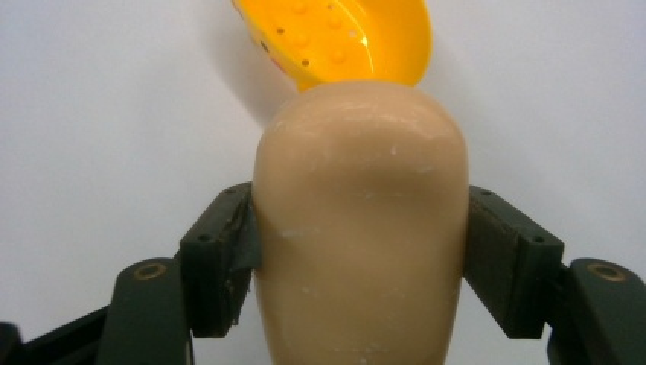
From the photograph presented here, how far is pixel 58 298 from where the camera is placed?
0.522 feet

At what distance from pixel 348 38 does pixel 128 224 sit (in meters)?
0.153

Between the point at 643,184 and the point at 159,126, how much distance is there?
0.898ft

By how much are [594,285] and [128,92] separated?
21.2cm

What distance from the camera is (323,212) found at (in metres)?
0.081

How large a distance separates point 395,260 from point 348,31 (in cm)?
14.7

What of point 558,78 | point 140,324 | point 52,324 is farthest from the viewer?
point 558,78

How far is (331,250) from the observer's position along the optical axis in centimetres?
8.2

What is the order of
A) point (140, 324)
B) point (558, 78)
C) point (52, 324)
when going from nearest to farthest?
1. point (140, 324)
2. point (52, 324)
3. point (558, 78)

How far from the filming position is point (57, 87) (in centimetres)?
18.2

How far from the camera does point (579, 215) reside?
18.2 cm

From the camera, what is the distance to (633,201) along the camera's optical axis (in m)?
0.185

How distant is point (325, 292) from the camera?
0.084 m

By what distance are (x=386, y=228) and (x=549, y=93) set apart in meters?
0.180

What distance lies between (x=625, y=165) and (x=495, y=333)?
0.125 metres

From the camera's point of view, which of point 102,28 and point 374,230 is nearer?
point 374,230

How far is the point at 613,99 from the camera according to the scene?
7.80 inches

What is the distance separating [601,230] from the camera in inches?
7.12

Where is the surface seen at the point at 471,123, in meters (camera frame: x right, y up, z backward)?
(0.086, 0.034, -0.191)

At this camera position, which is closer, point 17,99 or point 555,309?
point 555,309

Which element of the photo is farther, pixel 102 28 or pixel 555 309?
pixel 102 28

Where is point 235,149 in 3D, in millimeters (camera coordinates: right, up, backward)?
(-47, 18, -180)

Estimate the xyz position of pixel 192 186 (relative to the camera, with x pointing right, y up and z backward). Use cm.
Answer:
(-6.8, -0.2, -17.4)
